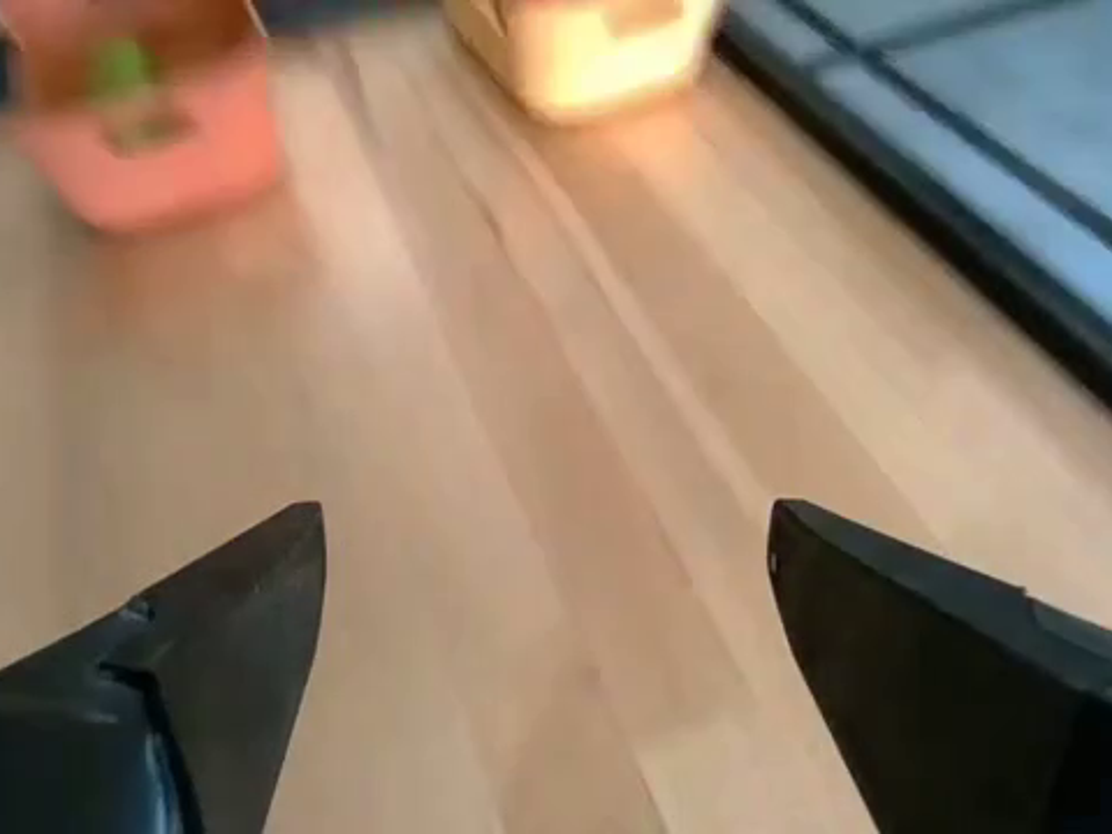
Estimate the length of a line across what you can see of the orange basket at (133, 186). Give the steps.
Physical size ≈ 12.4 cm
Opposite edges: (20, 122), (268, 88)
Size in the image = √((268 - 20)² + (122 - 88)²) = 250 px
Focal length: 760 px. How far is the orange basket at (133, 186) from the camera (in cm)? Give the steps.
Distance from the camera = focal length × physical size / size in the image = 760 × 12.4 / 250 = 37.7 cm
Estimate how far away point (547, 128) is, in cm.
46.5
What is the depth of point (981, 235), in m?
0.363
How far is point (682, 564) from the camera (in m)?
0.288
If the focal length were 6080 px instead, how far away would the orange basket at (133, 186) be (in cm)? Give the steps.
Distance from the camera = focal length × physical size / size in the image = 6080 × 12.4 / 250 = 301.6 cm
